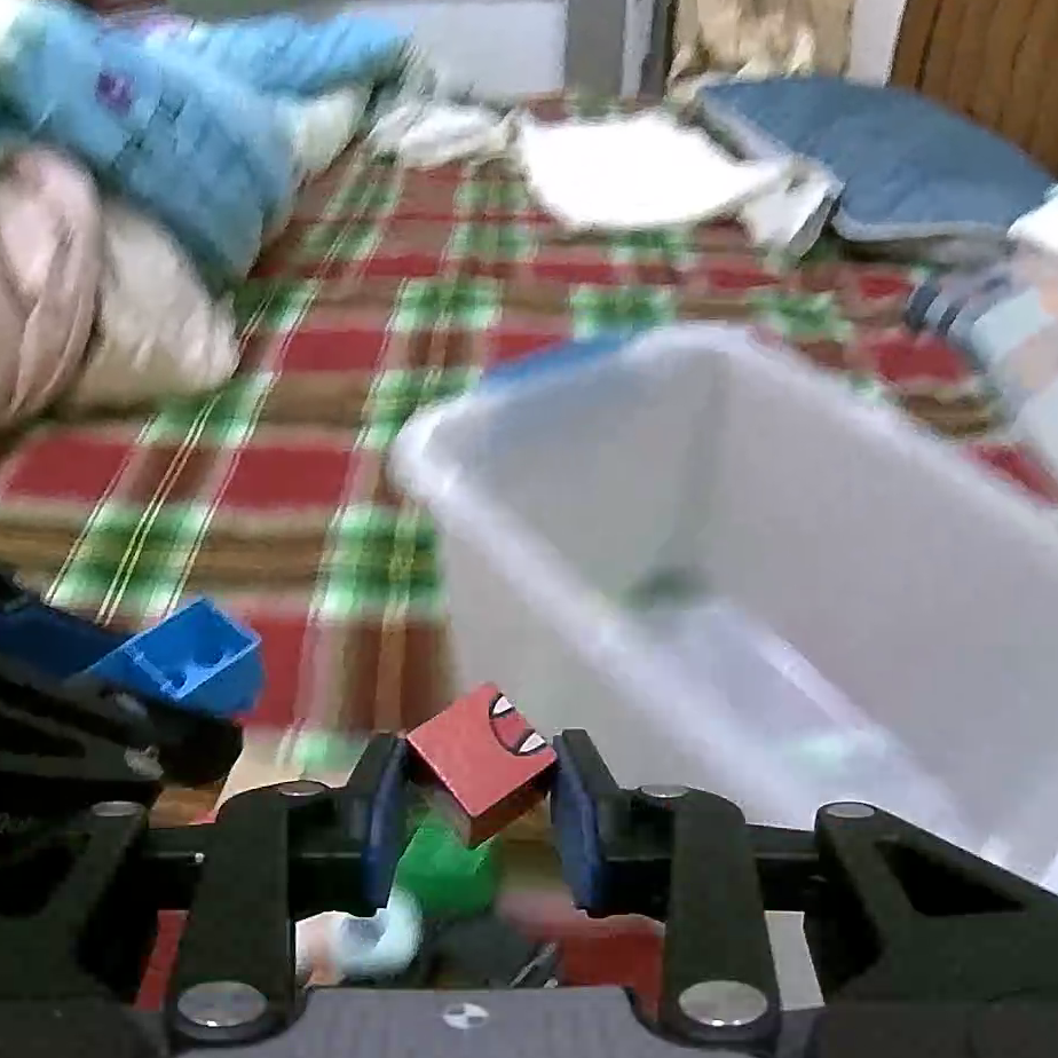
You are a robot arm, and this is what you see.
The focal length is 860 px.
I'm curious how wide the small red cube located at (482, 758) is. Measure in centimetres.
2cm
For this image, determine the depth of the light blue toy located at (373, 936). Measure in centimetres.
28cm
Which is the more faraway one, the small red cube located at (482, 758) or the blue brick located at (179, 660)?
The blue brick
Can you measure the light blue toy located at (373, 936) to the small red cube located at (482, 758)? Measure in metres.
0.18m
